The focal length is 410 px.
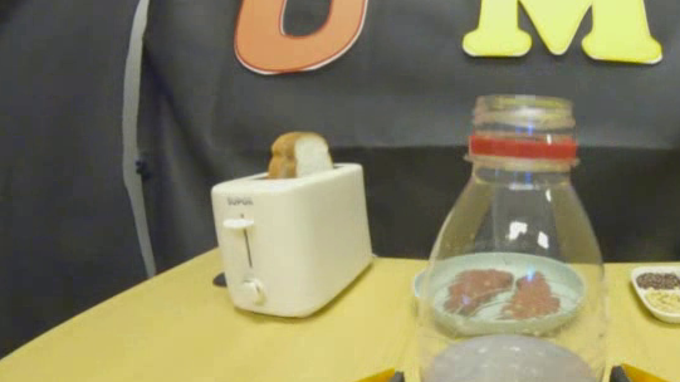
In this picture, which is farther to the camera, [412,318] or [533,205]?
[412,318]

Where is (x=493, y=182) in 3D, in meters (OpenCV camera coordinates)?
(0.043, -0.003, 0.110)

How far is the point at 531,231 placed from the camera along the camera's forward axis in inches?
3.96

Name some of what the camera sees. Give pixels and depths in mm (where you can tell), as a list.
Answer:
- table (118, 370)
- bottle (513, 319): 97 mm

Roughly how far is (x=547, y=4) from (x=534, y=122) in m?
0.634

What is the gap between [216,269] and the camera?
0.632 m

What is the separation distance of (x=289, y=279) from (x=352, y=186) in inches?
6.78

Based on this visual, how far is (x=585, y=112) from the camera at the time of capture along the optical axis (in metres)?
0.549

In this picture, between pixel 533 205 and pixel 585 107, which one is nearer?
pixel 533 205

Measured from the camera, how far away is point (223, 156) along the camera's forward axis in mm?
790

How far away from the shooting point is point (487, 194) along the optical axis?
110mm

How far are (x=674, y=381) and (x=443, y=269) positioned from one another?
0.301 meters

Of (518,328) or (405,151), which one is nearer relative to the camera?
(518,328)

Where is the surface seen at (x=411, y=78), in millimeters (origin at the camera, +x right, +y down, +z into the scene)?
(105, -209, 642)

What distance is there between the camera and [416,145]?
64.1 centimetres

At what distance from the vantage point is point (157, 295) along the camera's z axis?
0.554m

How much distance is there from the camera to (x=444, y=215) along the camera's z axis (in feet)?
2.099

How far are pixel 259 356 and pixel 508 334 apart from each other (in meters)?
0.337
